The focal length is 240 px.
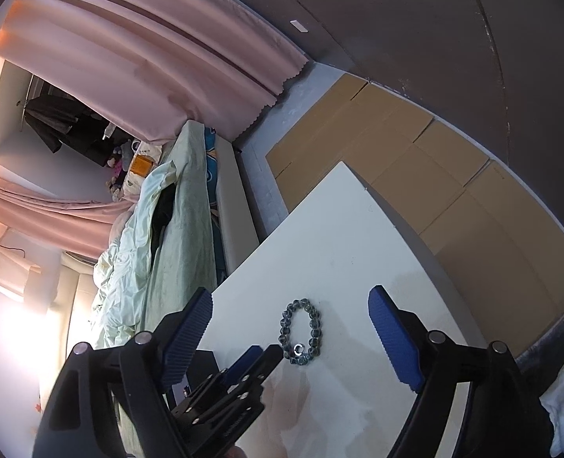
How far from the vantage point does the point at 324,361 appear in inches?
8.27

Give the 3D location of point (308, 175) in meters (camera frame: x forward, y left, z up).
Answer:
(1.048, -0.118, 0.236)

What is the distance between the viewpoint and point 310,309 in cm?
23.9

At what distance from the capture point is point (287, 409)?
21.5 cm

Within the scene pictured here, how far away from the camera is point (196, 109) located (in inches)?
55.27

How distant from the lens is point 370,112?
2.893 ft

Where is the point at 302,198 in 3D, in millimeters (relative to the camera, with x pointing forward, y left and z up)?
(1027, -89, 130)

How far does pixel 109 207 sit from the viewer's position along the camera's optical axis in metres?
1.69

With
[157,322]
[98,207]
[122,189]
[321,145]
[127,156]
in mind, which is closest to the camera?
[157,322]

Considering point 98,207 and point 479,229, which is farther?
point 98,207

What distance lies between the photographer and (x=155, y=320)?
0.63 m

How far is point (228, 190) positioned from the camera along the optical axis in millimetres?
1091

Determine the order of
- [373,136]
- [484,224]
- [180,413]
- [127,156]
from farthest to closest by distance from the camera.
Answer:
[127,156] > [373,136] > [484,224] > [180,413]

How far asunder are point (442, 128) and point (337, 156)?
449 mm

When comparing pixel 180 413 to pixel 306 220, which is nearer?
pixel 180 413

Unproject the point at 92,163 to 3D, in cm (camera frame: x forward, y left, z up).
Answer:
(201.2, 212.6, 71.3)

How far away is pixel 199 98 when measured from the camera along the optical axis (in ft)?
4.32

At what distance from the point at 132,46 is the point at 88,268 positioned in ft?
7.25

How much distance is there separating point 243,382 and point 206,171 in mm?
1018

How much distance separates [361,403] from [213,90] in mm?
1635

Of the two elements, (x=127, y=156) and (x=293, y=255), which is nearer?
(x=293, y=255)

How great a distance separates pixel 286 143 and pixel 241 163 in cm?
43.4

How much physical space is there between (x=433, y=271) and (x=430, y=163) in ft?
1.97
